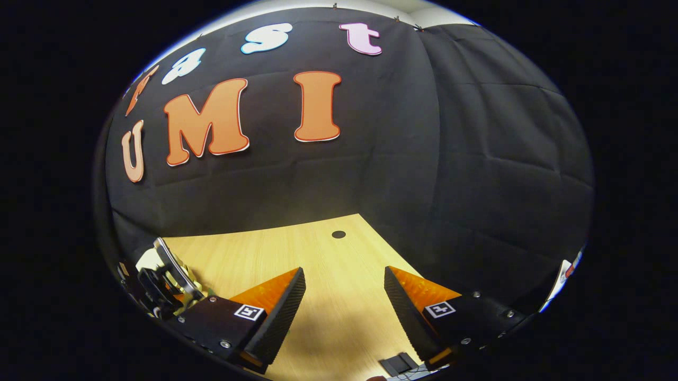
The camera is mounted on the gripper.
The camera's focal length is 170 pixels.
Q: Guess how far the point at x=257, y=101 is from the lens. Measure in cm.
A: 42.2 centimeters.
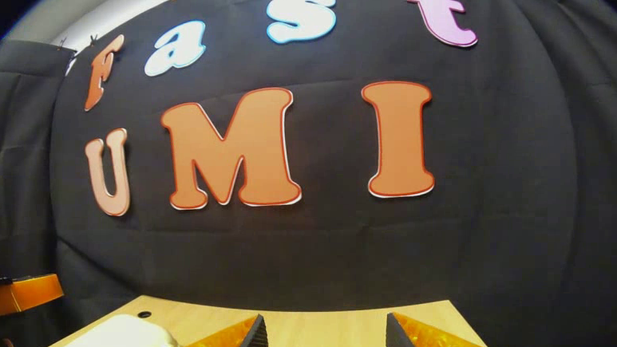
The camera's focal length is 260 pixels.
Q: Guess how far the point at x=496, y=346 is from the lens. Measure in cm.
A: 48.4 centimeters.
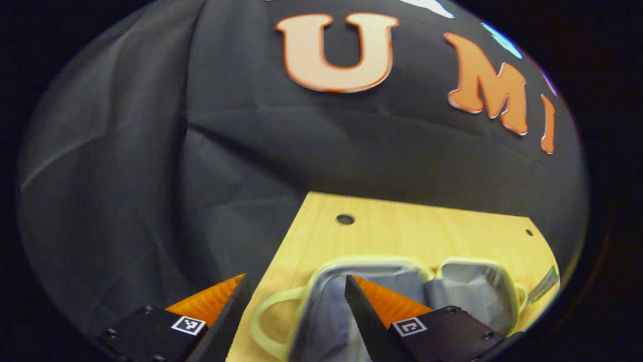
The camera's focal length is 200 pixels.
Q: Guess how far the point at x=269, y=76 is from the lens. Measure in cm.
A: 48.9 centimeters.
